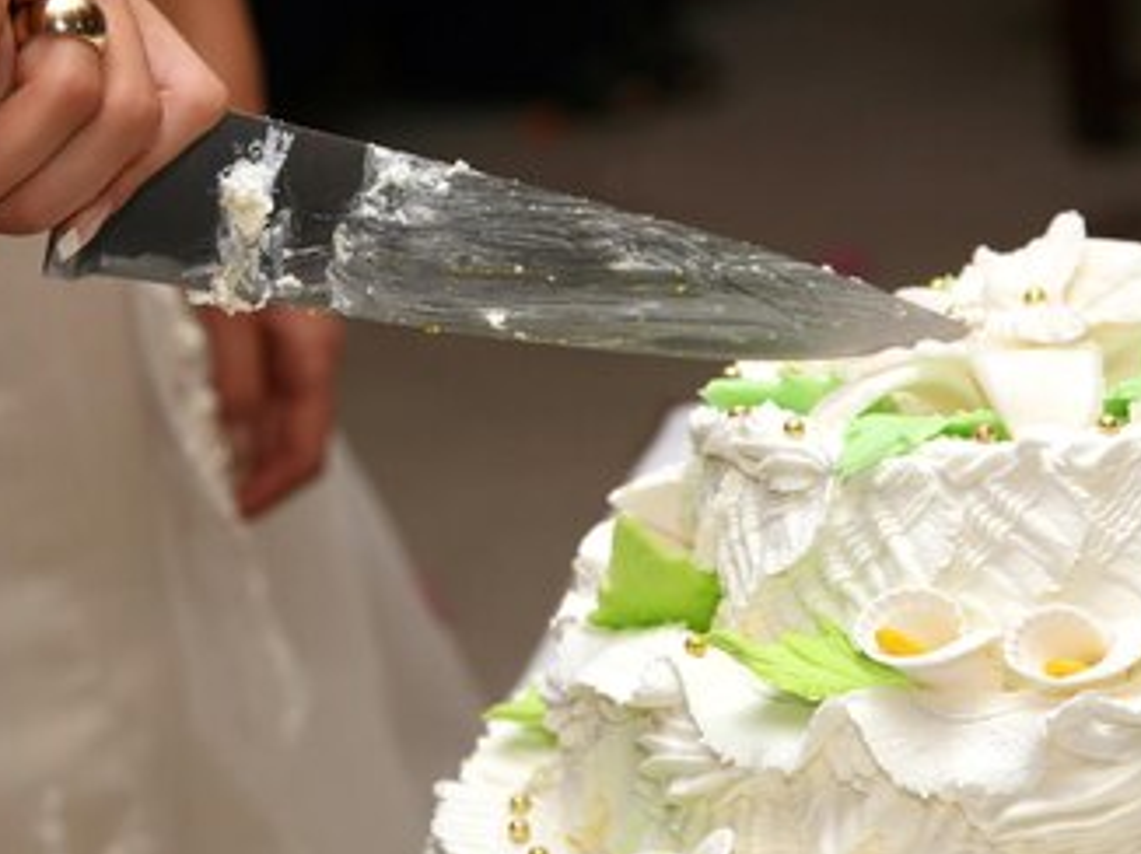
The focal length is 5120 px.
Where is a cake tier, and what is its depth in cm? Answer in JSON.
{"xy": [1058, 449], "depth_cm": 106.7}
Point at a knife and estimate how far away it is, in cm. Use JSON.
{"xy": [467, 253], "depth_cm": 114.8}
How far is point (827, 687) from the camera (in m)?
1.071
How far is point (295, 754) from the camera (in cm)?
165.1
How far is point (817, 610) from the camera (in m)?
1.093
